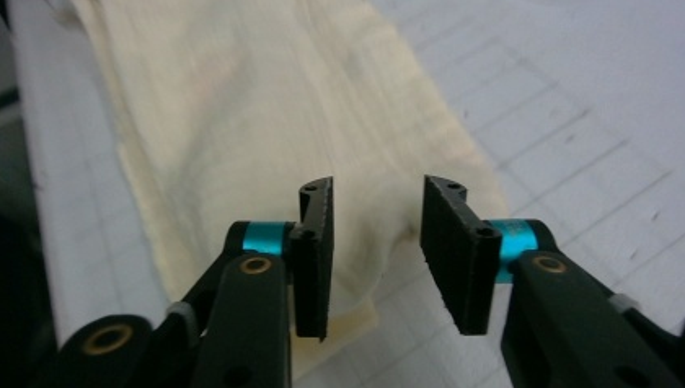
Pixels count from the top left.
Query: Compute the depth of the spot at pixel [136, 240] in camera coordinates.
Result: 0.157 metres from the camera.
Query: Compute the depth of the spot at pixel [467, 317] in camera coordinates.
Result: 0.077 metres from the camera.
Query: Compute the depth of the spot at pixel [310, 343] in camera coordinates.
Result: 0.127 metres from the camera.
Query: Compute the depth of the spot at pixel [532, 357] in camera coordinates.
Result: 0.063 metres from the camera.
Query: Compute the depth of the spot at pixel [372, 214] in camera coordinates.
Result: 0.139 metres from the camera.
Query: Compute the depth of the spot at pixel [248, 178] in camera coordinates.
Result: 0.165 metres from the camera.
